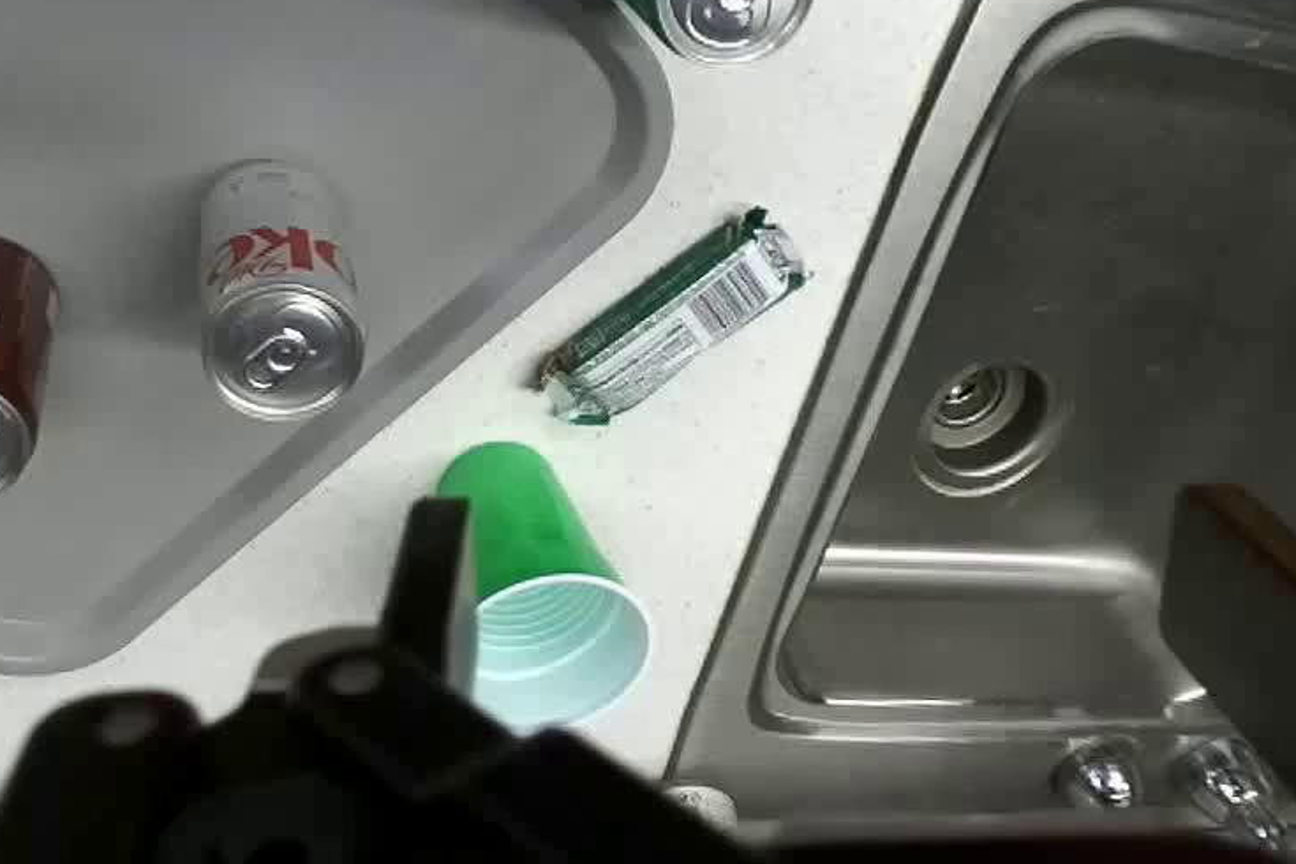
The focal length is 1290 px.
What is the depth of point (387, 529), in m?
0.628
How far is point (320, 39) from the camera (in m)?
0.489
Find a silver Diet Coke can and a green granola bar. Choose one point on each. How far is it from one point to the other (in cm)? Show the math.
Silver Diet Coke can: at (274, 216), depth ≈ 46.4 cm
Green granola bar: at (736, 274), depth ≈ 56.7 cm
Difference across the image ≈ 18.0 cm
Depth difference = 56.7 − 46.4 = 10.3 cm
Distance = √(difference across the image² + depth difference²) = √(18.0² + 10.3²) = 20.7 cm
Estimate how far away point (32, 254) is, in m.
0.507
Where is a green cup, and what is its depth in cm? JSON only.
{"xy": [563, 618], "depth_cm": 58.3}
